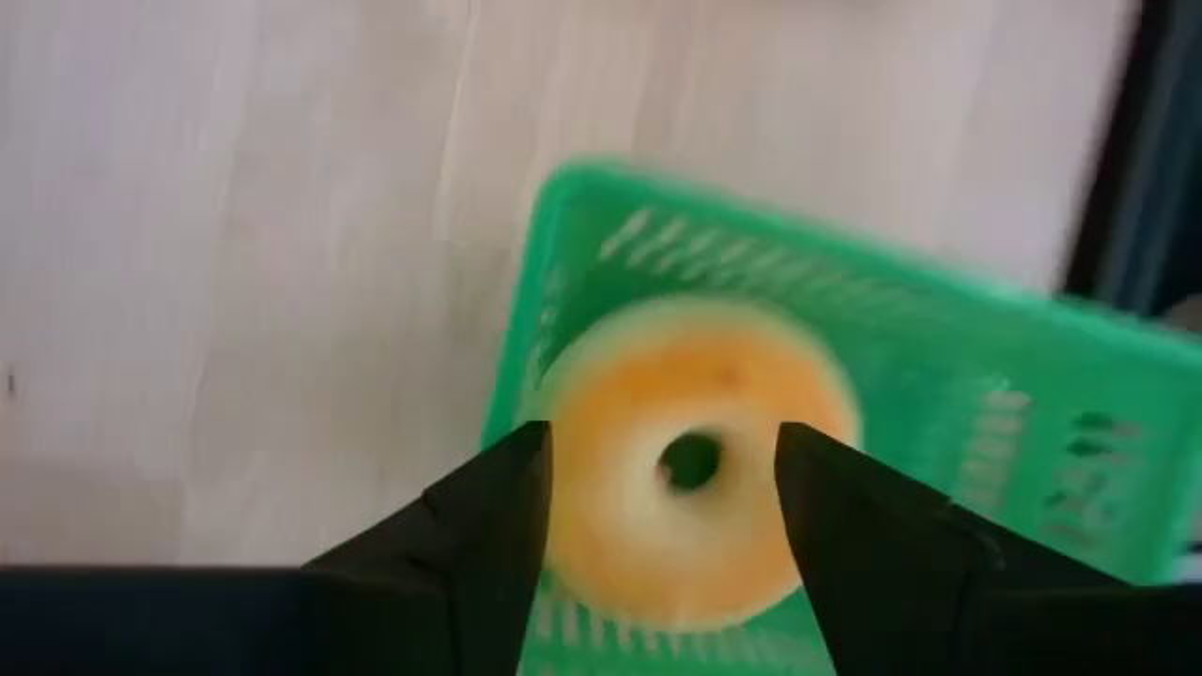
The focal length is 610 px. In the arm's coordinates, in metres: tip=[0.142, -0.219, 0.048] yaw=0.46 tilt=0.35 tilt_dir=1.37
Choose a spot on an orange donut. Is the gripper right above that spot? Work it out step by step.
Orange donut: pixel (652, 579)
Where the gripper would land: (645, 436)
Offset right in the picture ≈ 0.001 m
Offset up in the picture ≈ -0.030 m
Picture right, in the arm's axes = (cos(yaw), sin(yaw)) = (cos(0.46), sin(0.46)) = (0.896, 0.444)
Picture up, in the arm's axes = (-sin(yaw), cos(yaw)) = (-0.444, 0.896)
Move = offset right * picture right + offset up * picture up = 0.001 * (0.896, 0.444) + (-0.030) * (-0.444, 0.896) = (0.014, -0.026) m
Goal = tip + move = (0.142, -0.219) + (0.014, -0.026) = (0.156, -0.245) m
Distance to move = sqrt(0.014^2 + (-0.026)^2) = 0.030 m
Lined up (within 0.02 m)? 0.030 >= 0.02, so no
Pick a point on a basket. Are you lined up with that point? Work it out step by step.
Basket: pixel (966, 393)
Where the gripper would land: (645, 436)
Offset right in the picture ≈ 0.108 m
Offset up in the picture ≈ 0.000 m
Picture right, in the arm's axes = (cos(yaw), sin(yaw)) = (cos(0.46), sin(0.46)) = (0.896, 0.444)
Picture up, in the arm's axes = (-sin(yaw), cos(yaw)) = (-0.444, 0.896)
Move = offset right * picture right + offset up * picture up = 0.108 * (0.896, 0.444) + 0.000 * (-0.444, 0.896) = (0.097, 0.048) m
Goal = tip + move = (0.142, -0.219) + (0.097, 0.048) = (0.239, -0.171) m
Distance to move = sqrt(0.097^2 + 0.048^2) = 0.108 m
Lined up (within 0.02 m)? 0.108 >= 0.02, so no
